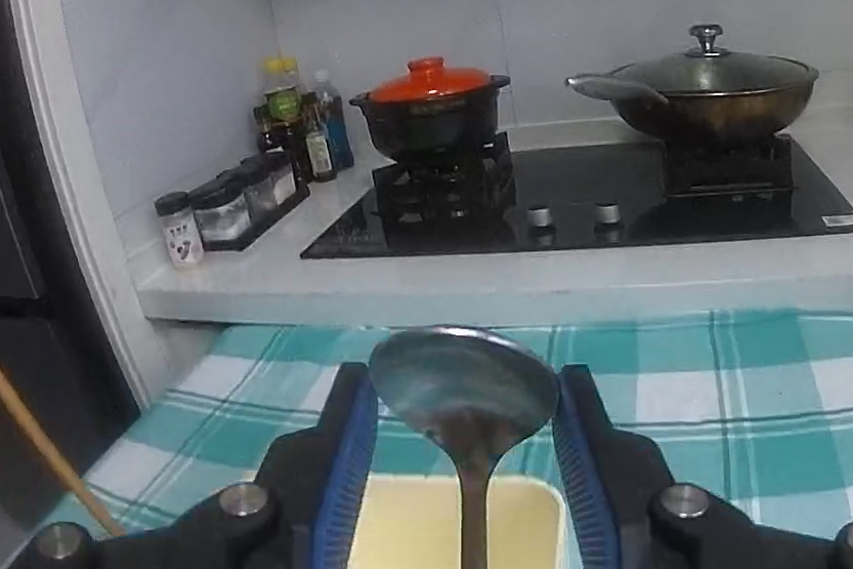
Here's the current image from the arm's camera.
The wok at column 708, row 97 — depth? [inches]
28.6 inches
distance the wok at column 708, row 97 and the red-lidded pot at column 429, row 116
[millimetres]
390 millimetres
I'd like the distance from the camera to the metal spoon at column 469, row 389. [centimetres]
12.7 centimetres
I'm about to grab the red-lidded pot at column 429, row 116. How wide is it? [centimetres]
20.6 centimetres
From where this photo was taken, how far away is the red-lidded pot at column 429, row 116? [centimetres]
90.0 centimetres
